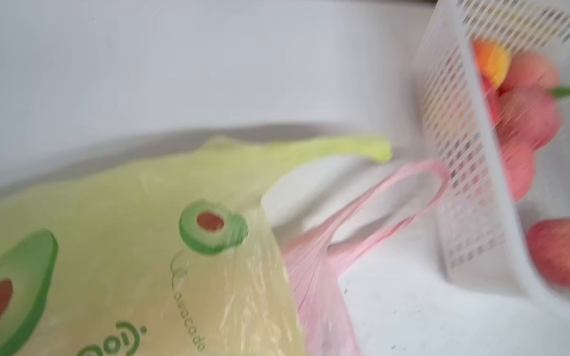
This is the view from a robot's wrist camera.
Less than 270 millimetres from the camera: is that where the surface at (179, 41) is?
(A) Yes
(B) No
B
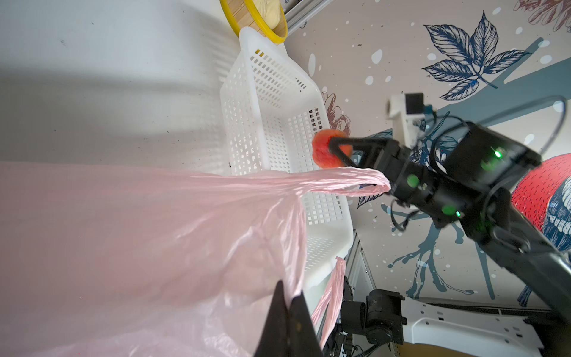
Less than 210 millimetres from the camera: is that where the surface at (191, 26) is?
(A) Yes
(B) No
B
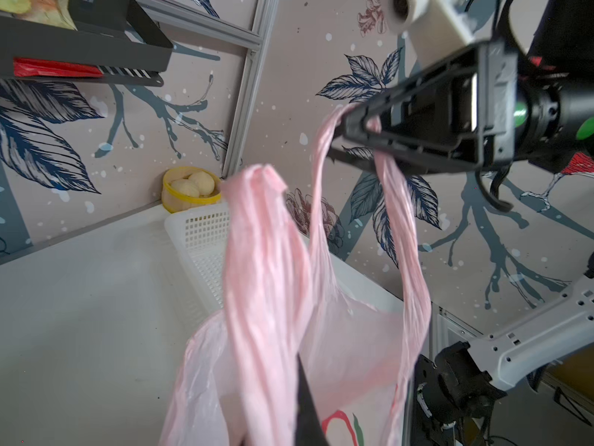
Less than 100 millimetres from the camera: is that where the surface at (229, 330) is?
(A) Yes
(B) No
A
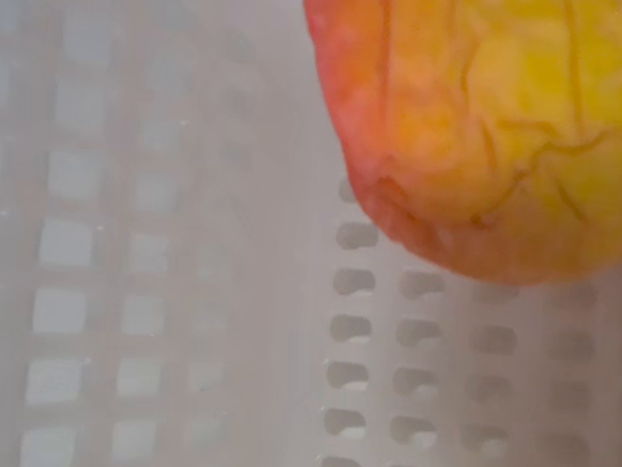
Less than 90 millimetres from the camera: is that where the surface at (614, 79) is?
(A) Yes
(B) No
A
